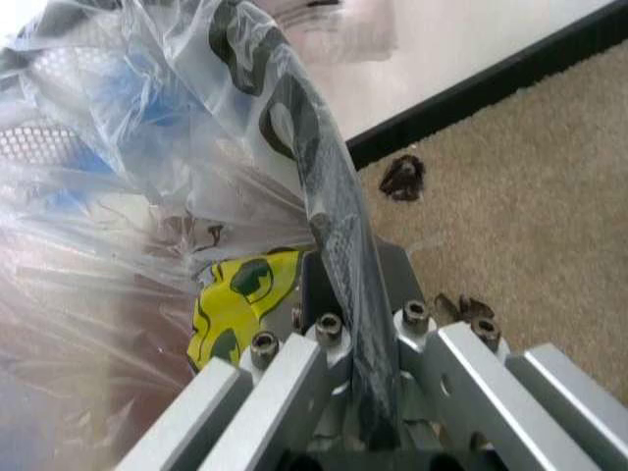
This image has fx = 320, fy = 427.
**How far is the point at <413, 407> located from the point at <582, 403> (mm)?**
39 mm

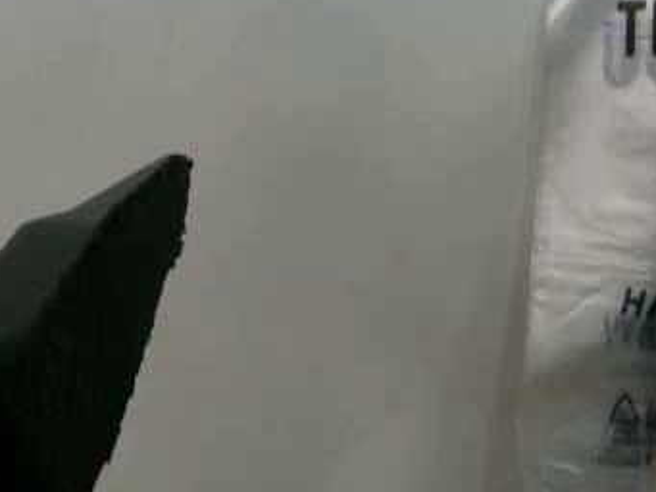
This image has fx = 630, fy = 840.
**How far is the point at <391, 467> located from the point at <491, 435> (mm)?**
86 mm

